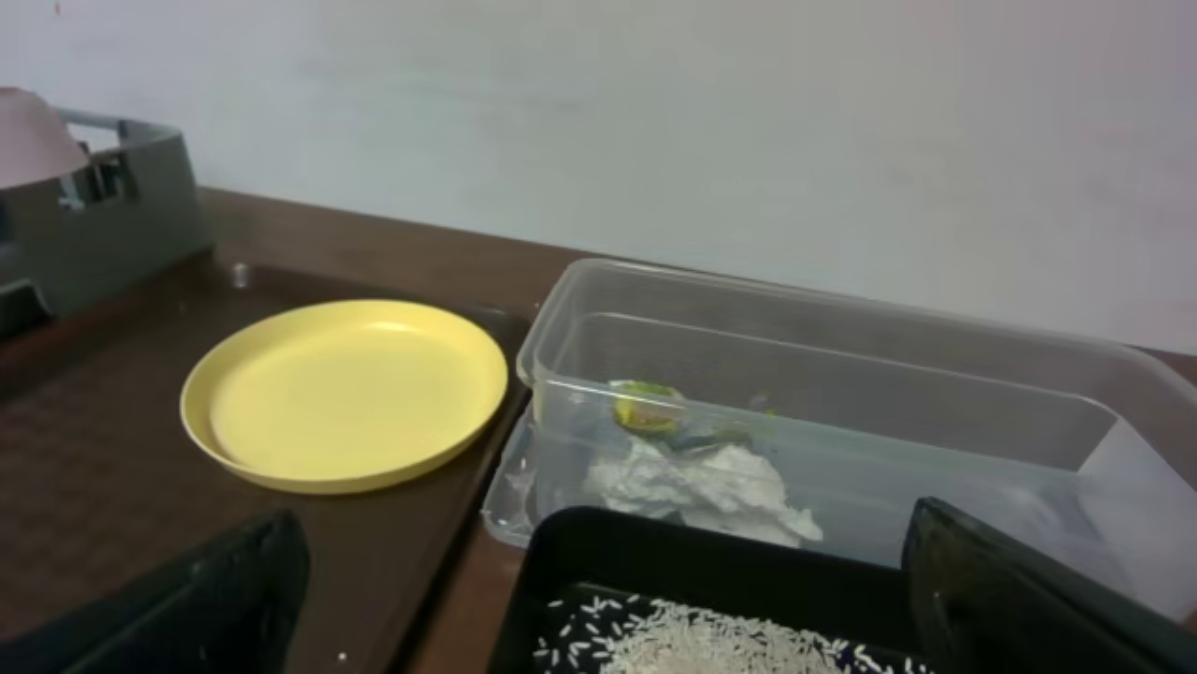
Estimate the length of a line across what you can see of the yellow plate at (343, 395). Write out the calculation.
Actual span ≈ 18.0 cm
Opposite edges: (181, 408), (504, 385)
Apparent span = √((504 - 181)² + (408 - 385)²) = 324 px
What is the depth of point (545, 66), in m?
0.54
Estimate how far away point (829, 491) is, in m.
0.27
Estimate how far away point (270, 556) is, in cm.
8.9
